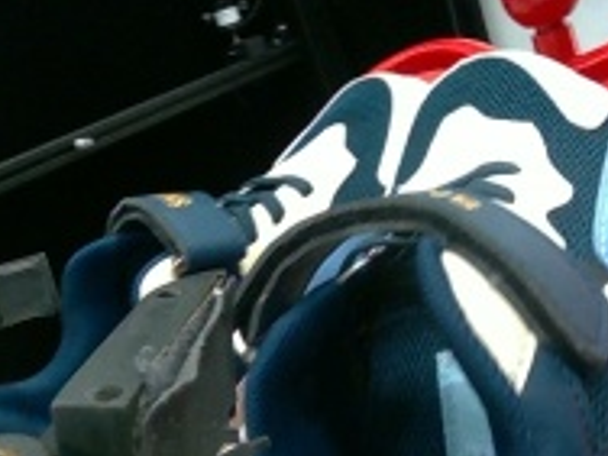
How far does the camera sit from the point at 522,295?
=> 0.12 metres
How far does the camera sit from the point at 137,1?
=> 1.25 metres
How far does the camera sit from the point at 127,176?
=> 1.24 metres
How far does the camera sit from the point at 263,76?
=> 1.38 metres
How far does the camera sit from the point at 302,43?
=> 1.40 metres
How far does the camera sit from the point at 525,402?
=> 0.11 metres
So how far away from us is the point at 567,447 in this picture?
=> 0.11 metres
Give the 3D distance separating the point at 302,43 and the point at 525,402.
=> 1.35 metres
